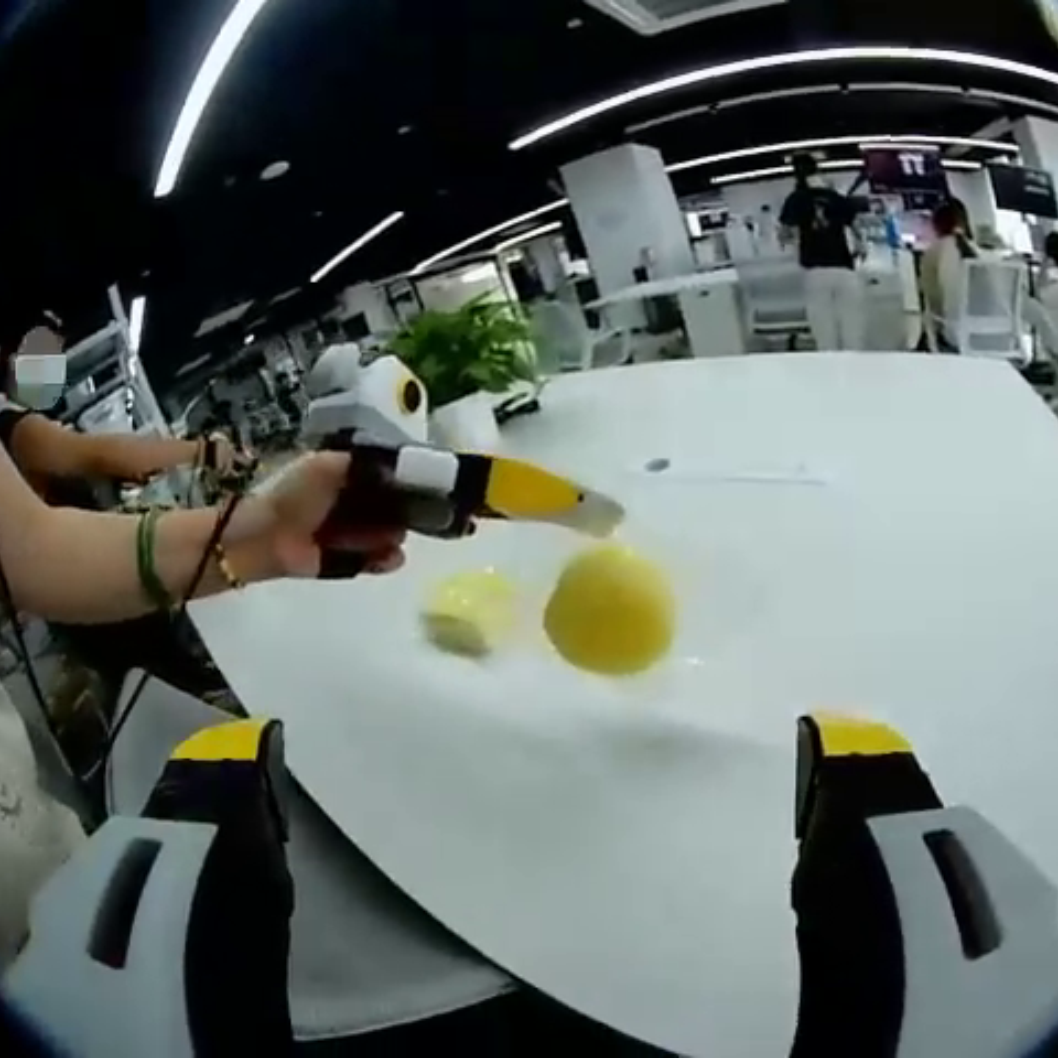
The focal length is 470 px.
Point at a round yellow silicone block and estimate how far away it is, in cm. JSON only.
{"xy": [609, 618], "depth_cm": 24.5}
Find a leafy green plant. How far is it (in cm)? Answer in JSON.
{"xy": [466, 351], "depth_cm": 85.5}
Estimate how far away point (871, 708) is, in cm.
24.9
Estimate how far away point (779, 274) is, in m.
2.490
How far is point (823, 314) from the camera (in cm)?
237.3
